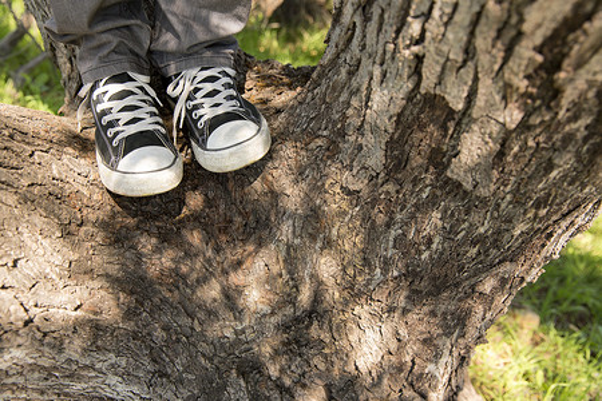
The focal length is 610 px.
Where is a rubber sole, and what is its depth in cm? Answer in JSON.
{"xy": [141, 179], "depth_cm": 77.9}
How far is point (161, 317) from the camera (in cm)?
86.2
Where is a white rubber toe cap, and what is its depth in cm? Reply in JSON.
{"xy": [146, 159], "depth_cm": 78.6}
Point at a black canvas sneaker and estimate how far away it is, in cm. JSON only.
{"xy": [133, 138], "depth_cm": 81.0}
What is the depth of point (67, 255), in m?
0.790
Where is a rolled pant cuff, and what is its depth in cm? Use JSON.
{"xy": [197, 63], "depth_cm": 87.2}
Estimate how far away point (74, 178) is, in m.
0.799
